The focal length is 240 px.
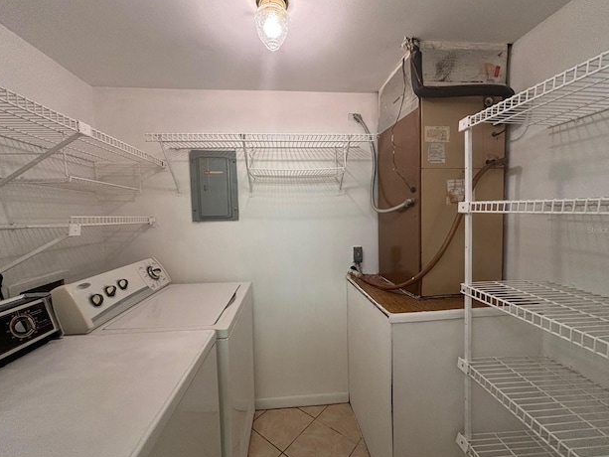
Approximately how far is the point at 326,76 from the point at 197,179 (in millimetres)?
1153

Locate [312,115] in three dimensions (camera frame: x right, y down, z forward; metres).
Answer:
(0.06, -0.85, 1.79)

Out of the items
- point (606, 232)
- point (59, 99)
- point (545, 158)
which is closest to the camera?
point (606, 232)

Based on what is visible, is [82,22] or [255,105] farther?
[255,105]

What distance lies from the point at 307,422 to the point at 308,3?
2435mm

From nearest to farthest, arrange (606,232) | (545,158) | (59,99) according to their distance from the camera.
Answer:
(606,232)
(545,158)
(59,99)

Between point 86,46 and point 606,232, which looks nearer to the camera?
point 606,232

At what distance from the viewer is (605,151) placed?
92cm

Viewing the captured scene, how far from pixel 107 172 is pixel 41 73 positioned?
24.1 inches

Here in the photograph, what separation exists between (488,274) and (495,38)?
4.23 feet

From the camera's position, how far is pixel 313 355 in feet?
6.00

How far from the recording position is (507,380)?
1034 mm

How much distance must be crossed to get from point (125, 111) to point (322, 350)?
228cm

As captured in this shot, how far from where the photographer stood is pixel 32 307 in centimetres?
90

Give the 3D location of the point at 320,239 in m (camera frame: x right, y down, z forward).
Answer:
(0.12, 0.09, 1.82)

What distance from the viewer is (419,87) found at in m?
1.23

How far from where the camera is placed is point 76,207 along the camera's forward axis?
5.12 ft

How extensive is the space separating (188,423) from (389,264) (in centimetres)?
138

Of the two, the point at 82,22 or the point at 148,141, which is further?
the point at 148,141

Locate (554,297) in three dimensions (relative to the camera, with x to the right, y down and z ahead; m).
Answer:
(1.05, 0.29, 0.98)

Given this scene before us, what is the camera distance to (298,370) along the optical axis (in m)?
1.82

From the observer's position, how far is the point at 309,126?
1.79 meters

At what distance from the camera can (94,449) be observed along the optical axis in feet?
1.57
